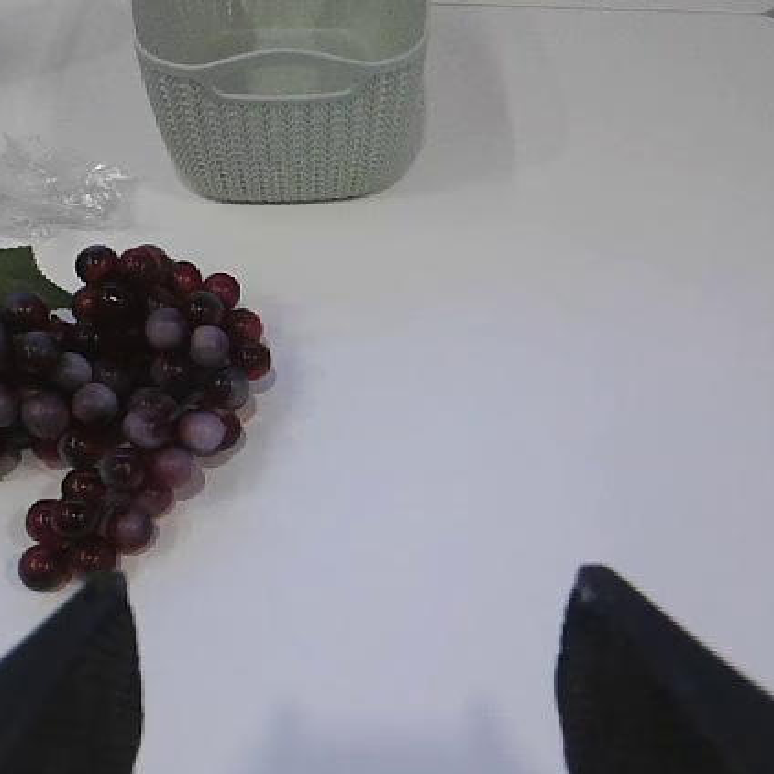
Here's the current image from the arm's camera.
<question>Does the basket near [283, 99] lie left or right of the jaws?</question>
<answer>left</answer>
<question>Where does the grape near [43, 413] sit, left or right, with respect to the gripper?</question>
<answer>left</answer>
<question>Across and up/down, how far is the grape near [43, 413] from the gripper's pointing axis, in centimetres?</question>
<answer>11.9 cm left, then 8.2 cm down</answer>
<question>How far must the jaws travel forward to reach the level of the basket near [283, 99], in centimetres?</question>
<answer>roughly 36.6 cm</answer>
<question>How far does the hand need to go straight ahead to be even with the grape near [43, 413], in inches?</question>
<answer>roughly 9.4 in</answer>
